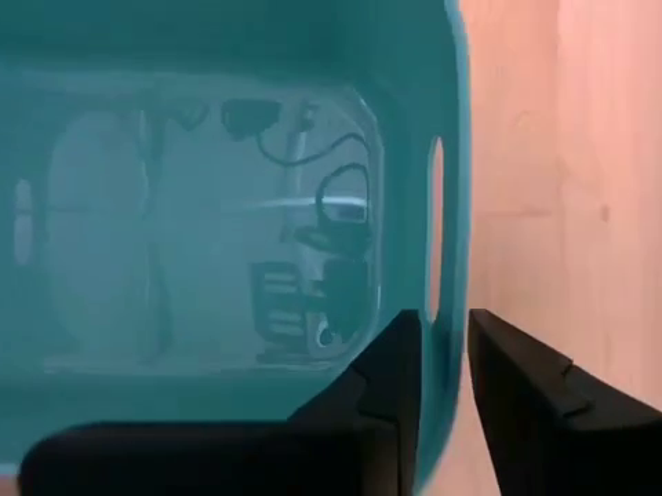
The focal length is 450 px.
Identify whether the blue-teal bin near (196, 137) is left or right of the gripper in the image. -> Left, I think.
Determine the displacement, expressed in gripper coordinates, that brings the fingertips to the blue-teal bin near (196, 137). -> Go 8.8 cm left, 3.7 cm up and 7.7 cm forward.
